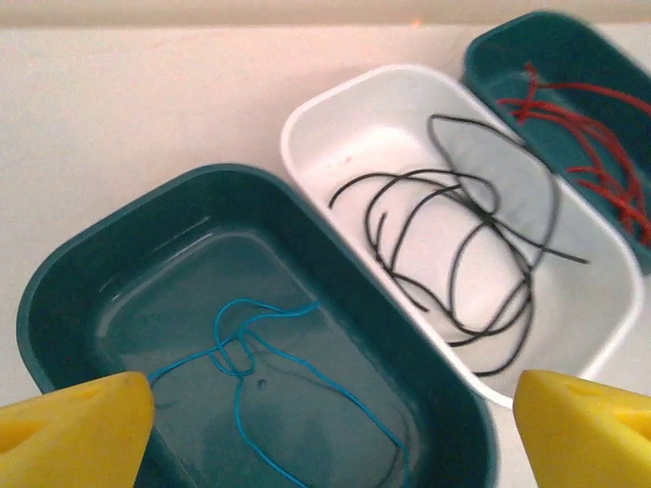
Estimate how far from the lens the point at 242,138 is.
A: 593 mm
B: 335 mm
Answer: B
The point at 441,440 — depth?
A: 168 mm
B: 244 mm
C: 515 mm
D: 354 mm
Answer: B
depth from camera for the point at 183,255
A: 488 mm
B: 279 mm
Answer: B
